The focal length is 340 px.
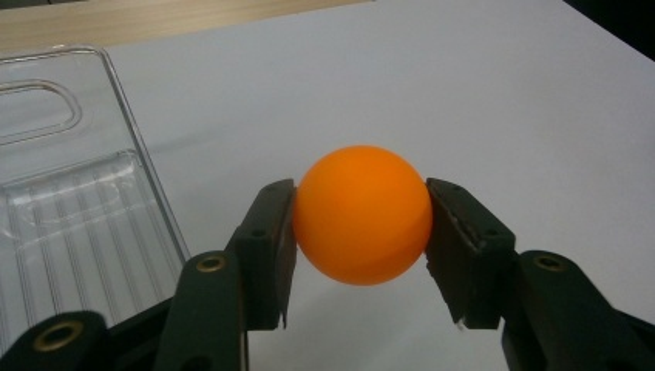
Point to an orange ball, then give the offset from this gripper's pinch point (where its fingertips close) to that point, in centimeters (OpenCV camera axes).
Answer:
(360, 214), offset (-0.3, -0.1, -4.3)

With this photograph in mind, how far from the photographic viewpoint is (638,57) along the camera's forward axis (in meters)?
0.429

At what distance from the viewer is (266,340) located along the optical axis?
0.167 m

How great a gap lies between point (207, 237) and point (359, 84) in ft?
0.591

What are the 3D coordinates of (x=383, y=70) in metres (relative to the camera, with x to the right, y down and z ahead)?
(0.051, -0.106, 0.307)

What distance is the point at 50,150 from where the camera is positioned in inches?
7.85

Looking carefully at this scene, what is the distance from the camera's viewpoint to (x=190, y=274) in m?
0.064

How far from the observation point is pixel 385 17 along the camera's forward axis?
35.7 cm

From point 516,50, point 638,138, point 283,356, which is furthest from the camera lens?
point 516,50

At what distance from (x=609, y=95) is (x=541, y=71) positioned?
0.079 meters

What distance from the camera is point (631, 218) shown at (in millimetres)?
265

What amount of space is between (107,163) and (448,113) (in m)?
0.260

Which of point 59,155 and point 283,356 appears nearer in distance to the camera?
point 283,356

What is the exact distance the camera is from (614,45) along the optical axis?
1.427 ft

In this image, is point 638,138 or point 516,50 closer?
point 638,138

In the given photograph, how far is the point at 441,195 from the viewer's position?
83mm

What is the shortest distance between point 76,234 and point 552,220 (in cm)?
31.0

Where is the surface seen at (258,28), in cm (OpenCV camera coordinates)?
(-6.3, -14.2, 30.3)
